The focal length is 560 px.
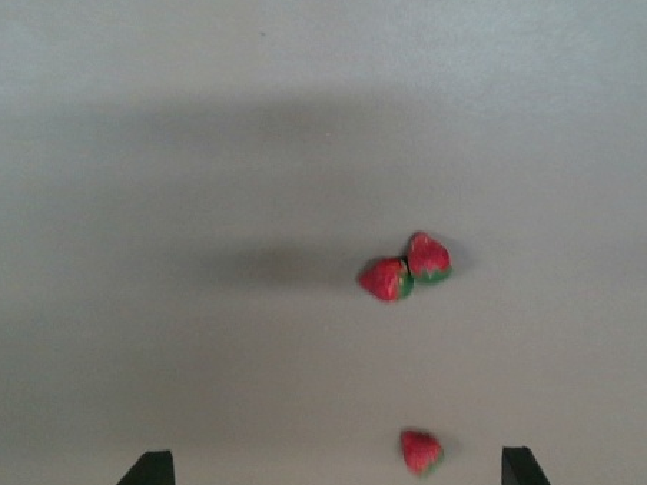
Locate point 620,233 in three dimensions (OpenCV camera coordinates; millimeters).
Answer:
(212, -6, 377)

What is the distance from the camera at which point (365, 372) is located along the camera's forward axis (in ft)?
1.435

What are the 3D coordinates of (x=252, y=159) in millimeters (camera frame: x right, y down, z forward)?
(-49, -59, 401)

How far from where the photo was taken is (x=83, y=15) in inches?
15.25

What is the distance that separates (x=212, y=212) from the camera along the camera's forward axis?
0.417 metres

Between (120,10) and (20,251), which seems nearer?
(120,10)

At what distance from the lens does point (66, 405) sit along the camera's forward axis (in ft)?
1.587

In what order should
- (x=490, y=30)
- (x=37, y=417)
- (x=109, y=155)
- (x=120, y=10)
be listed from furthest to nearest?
(x=37, y=417) → (x=109, y=155) → (x=120, y=10) → (x=490, y=30)

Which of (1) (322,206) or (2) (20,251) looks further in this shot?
(2) (20,251)

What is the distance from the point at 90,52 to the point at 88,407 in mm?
285

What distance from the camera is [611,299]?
39.1cm

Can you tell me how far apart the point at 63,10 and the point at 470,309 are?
35.0 centimetres

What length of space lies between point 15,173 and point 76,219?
0.054m

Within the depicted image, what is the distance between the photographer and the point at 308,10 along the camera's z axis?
36.6 cm

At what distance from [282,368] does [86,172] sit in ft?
0.681

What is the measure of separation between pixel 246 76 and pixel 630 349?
0.346 m

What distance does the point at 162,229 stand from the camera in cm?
42.6

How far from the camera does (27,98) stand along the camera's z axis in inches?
16.15

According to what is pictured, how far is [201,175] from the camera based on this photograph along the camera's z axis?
1.342 feet

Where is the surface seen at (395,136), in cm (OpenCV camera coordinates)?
(5.0, -7.3, 38.1)

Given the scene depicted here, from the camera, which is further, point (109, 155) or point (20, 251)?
point (20, 251)

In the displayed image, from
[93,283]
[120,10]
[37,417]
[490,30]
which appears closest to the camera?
[490,30]
